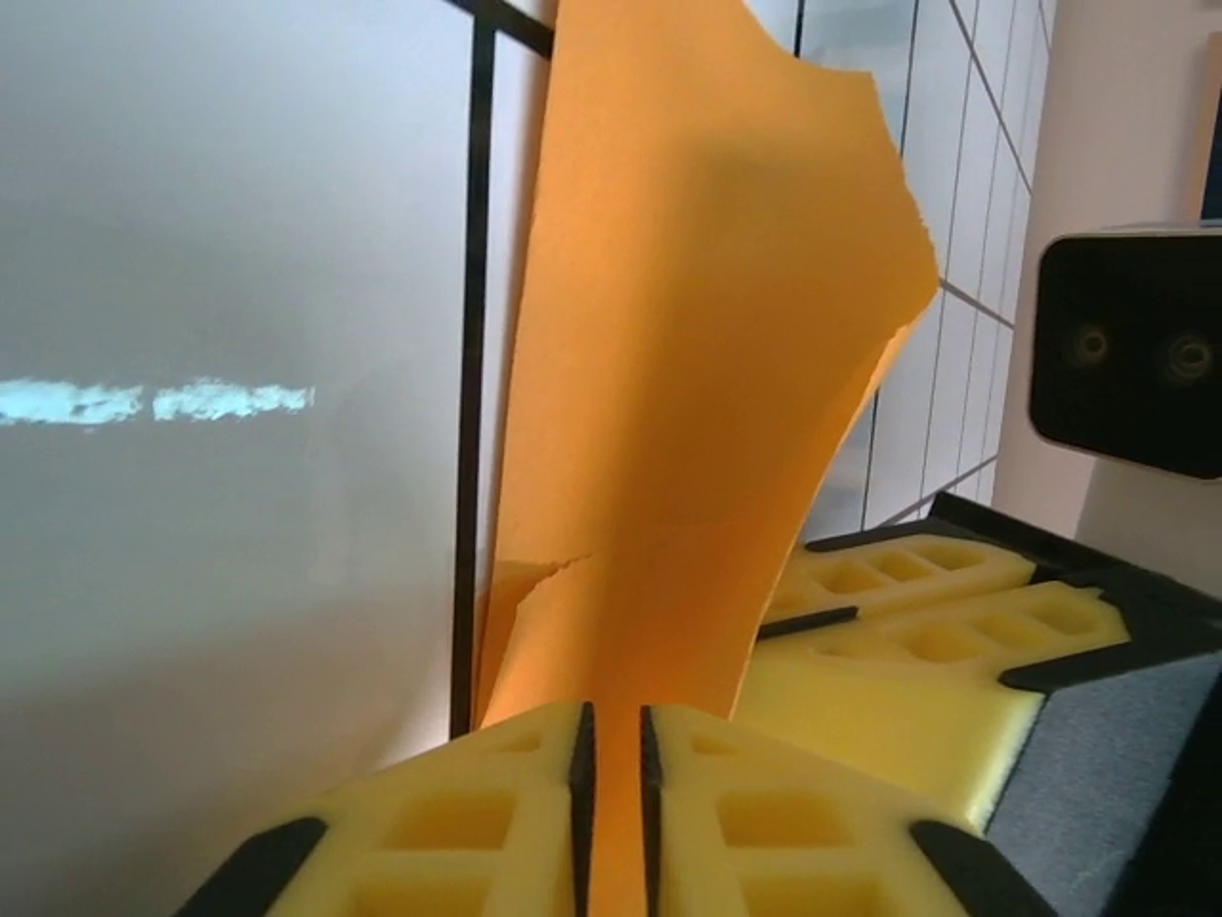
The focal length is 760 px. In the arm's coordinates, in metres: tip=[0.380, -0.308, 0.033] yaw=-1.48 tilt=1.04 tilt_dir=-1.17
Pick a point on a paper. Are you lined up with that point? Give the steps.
Paper: at (707, 344)
Spot straight below the gripper: (490, 694)
Gap right in the image ≈ 0.036 m
Gap up in the image ≈ 0.047 m
Image right, in the arm's axes = (cos(yaw), sin(yaw)) = (cos(-1.48), sin(-1.48)) = (0.091, -0.996)
Image up, in the arm's axes = (-sin(yaw), cos(yaw)) = (0.996, 0.091)
Move = gap right · image right + gap up · image up = 0.036 · (0.091, -0.996) + 0.047 · (0.996, 0.091) = (0.050, -0.032) m
New position = tip + move = (0.380, -0.308) + (0.050, -0.032) = (0.430, -0.340) m
Distance to move = √(0.050² + (-0.032)²) = 0.059 m
Lined up (within 0.02 m)? 0.059 ≥ 0.02, so no
